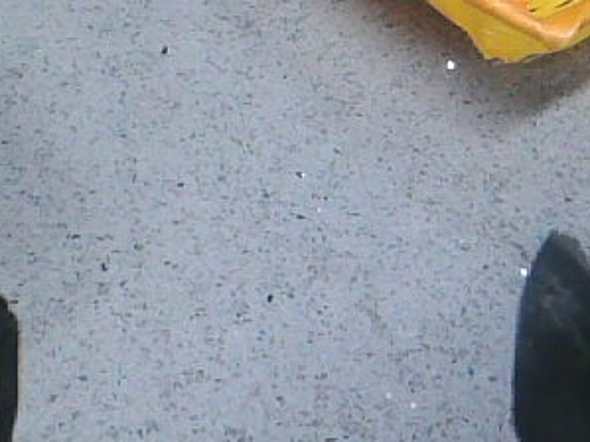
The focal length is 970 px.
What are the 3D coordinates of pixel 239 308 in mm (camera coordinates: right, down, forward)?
(-20, 31, 349)

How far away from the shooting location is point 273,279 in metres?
0.36

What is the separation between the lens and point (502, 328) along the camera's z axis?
1.151 feet

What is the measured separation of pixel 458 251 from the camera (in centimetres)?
37.0

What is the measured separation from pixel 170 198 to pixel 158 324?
0.184 feet

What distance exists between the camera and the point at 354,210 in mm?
379

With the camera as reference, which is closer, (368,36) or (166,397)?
(166,397)

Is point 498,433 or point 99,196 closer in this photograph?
point 498,433

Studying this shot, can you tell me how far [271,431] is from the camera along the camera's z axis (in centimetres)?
32.2

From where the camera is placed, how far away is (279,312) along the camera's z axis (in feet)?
1.15

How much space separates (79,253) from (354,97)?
136 mm

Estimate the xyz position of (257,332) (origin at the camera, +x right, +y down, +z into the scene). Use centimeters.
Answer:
(-1.3, 3.9, 34.4)

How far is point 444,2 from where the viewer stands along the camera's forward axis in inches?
15.59

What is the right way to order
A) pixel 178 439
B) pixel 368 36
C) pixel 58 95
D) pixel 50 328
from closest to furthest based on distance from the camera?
pixel 178 439 < pixel 50 328 < pixel 58 95 < pixel 368 36

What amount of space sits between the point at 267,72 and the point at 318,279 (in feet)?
0.36

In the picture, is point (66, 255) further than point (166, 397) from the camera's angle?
Yes

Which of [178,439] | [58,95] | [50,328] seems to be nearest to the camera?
[178,439]

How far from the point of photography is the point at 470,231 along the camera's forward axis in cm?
37.6

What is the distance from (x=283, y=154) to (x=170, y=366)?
0.339 ft

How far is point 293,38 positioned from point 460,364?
0.17 meters

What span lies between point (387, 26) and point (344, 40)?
23 millimetres

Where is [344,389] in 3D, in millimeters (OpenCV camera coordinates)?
(17, 56, 333)

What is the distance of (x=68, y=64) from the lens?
1.375ft
